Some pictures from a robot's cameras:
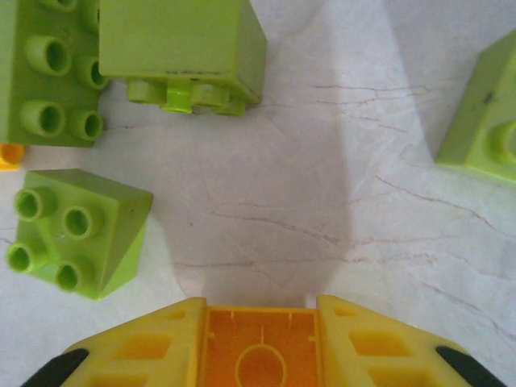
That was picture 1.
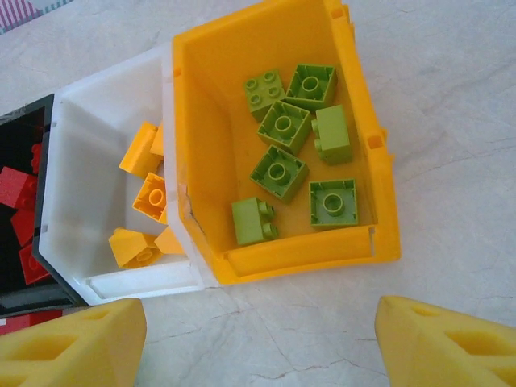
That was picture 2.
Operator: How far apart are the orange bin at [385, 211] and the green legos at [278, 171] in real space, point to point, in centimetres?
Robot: roughly 9.4 cm
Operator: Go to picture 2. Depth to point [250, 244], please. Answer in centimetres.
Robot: roughly 22.3 cm
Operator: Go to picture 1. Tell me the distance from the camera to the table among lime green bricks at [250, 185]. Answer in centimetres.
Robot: roughly 9.9 cm
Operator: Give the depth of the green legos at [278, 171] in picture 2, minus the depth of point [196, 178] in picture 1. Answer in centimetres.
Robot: 14.1 cm
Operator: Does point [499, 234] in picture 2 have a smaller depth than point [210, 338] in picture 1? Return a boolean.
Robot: false
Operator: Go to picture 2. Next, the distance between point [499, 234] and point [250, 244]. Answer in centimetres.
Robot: roughly 15.9 cm
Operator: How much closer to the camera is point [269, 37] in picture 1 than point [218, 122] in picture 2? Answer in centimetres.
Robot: 16.4 cm
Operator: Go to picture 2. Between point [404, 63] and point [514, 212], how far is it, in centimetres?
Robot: roughly 13.3 cm
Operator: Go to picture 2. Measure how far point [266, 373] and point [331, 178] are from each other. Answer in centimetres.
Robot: roughly 15.0 cm
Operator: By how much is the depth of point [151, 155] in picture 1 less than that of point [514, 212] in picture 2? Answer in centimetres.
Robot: 9.3 cm
